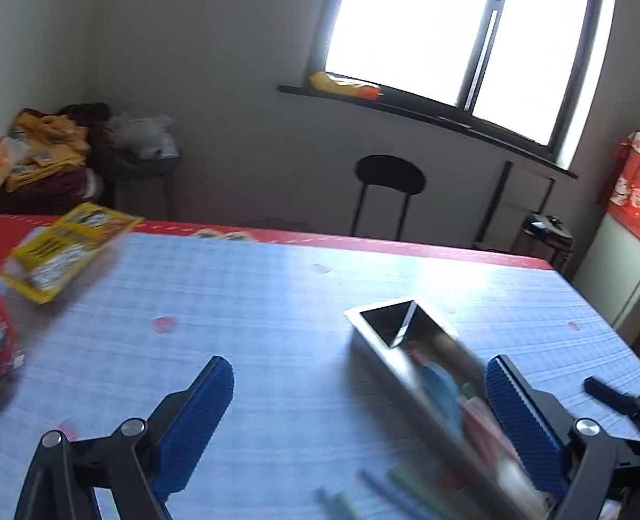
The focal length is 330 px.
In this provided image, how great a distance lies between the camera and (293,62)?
0.997m

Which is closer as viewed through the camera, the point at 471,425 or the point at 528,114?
the point at 471,425

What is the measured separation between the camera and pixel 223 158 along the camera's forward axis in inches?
44.27

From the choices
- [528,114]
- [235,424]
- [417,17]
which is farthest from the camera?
[528,114]

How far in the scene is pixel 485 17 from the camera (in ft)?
3.357

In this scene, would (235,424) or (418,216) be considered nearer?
(235,424)

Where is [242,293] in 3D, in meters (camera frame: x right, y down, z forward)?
(-0.092, 0.039, 0.385)

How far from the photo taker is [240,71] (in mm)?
982

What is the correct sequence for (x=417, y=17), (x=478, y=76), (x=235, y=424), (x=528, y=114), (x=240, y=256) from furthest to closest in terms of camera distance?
(x=528, y=114)
(x=478, y=76)
(x=417, y=17)
(x=240, y=256)
(x=235, y=424)

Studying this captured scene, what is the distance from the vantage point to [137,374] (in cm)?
25.6

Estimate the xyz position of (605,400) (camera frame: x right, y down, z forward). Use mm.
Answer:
(239, 120, 180)

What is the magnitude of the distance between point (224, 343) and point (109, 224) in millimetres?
243

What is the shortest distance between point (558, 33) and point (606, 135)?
0.642 meters

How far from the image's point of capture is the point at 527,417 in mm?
70

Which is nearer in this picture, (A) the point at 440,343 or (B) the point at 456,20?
(A) the point at 440,343

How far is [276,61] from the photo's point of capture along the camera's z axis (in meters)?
0.985

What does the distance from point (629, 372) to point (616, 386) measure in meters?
0.078

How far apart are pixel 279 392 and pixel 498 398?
0.732ft

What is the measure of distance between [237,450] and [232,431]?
18 millimetres

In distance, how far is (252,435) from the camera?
0.234m

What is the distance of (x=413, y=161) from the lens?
48.97 inches

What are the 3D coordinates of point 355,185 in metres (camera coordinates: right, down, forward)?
(0.134, -0.290, 1.253)

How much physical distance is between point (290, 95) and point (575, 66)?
5.052ft
